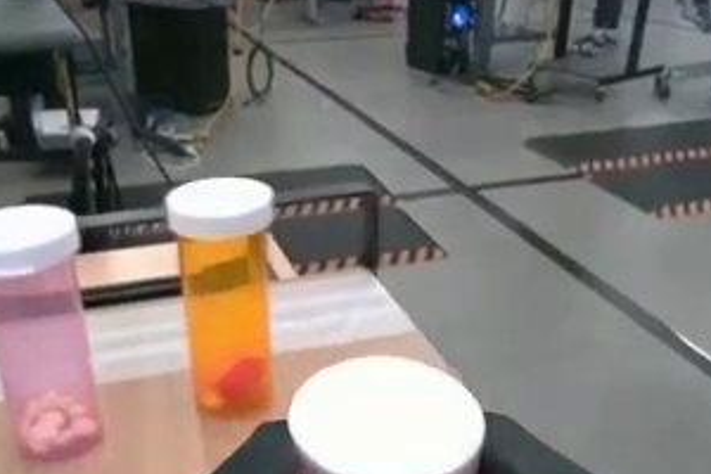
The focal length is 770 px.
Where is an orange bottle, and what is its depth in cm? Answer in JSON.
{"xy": [221, 209], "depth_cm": 18.9}
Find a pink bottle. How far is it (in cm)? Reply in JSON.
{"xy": [20, 240], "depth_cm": 17.3}
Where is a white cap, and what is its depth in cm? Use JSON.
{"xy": [382, 418], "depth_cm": 10.4}
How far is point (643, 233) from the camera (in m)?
2.75
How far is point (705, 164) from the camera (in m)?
3.34
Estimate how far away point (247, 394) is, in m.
0.21
